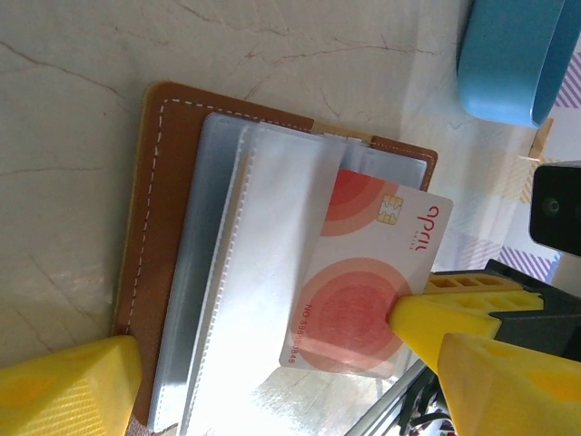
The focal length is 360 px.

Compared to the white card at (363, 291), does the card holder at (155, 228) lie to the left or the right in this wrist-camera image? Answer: left
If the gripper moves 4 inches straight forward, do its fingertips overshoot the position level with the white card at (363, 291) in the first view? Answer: yep
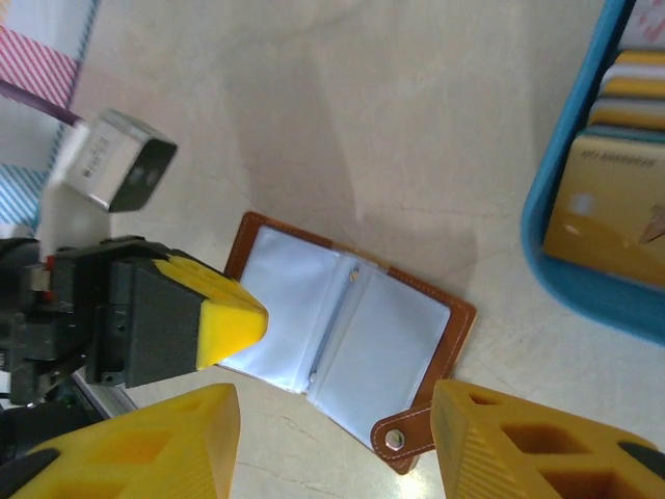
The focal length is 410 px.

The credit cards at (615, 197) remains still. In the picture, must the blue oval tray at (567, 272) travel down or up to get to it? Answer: up
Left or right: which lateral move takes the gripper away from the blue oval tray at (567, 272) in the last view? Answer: left
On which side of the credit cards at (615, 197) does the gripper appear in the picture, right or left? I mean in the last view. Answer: left
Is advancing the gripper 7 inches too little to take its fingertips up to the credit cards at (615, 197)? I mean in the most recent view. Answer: nope
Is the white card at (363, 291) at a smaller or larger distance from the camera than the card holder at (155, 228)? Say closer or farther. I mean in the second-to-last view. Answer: farther
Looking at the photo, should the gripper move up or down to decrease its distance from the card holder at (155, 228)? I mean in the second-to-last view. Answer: up
